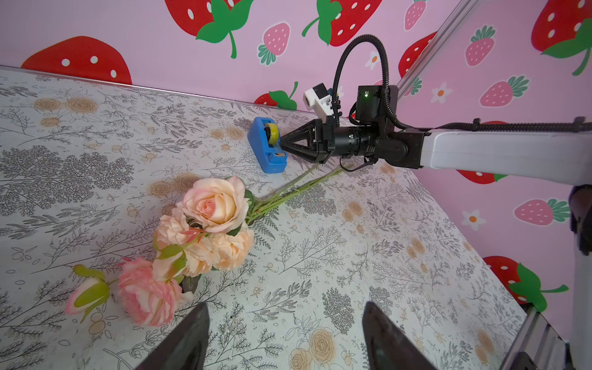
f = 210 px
**Question:** If the hand sits mid-frame, which side of it, left or right, has less room to spare because of the leaf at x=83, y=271?
**Answer:** left

**Question:** If I drag the leaf straight away from the yellowish tape roll, which way does it move in the image, left or right?
**Answer:** left

**Question:** In a NumPy image array indexed as img[row, col] with row 0 at the top, is the row index of the yellowish tape roll smaller than that of the leaf?
**Answer:** yes

**Question:** Scanning this photo from bottom to top, which of the yellowish tape roll or the leaf do you reach last?
**Answer:** the yellowish tape roll

